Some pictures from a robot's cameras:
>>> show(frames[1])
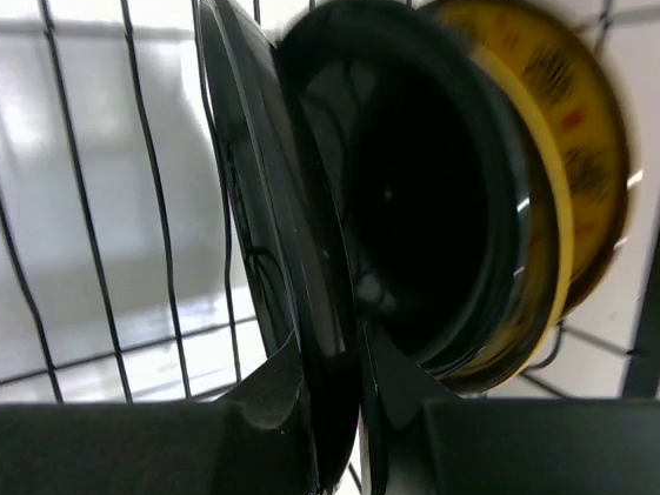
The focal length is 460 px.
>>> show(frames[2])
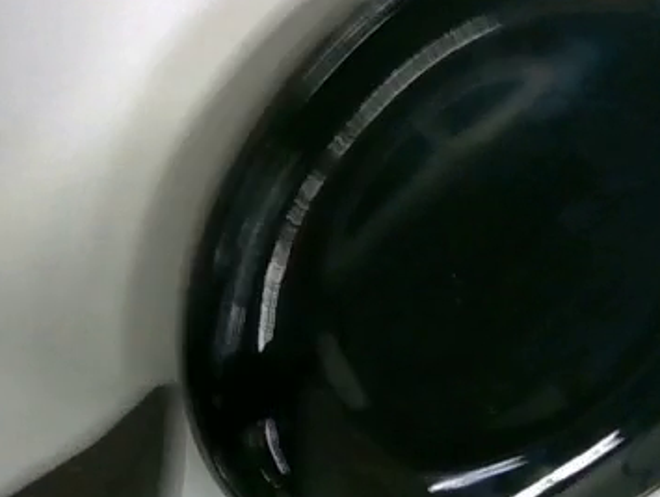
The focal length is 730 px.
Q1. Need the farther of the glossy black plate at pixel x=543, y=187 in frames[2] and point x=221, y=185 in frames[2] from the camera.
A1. glossy black plate at pixel x=543, y=187 in frames[2]

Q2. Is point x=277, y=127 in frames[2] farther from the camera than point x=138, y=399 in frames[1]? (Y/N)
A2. N.

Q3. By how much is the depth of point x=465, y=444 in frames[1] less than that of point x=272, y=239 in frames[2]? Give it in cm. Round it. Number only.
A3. 10

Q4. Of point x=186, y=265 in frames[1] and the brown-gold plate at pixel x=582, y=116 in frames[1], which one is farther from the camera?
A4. point x=186, y=265 in frames[1]

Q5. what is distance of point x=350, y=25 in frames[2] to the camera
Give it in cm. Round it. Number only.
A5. 12

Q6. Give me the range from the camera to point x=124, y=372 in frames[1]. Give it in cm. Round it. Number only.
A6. 23

